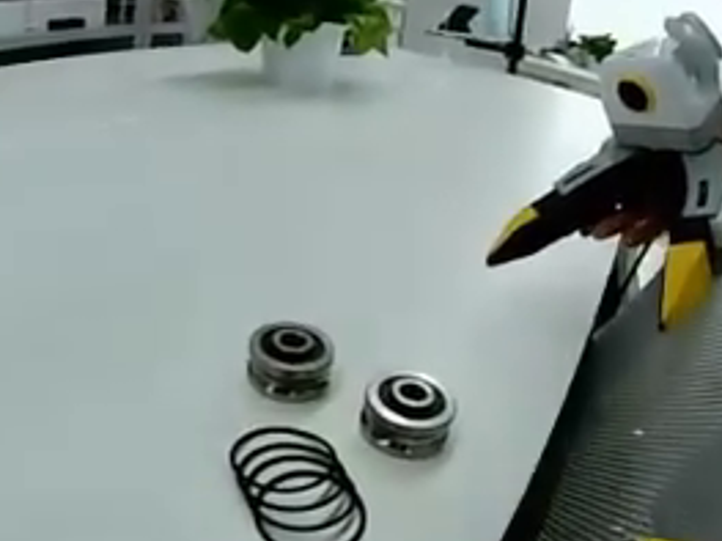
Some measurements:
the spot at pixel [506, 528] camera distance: 217 millimetres
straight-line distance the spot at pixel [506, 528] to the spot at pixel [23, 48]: 2755 millimetres
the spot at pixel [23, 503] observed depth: 186 millimetres
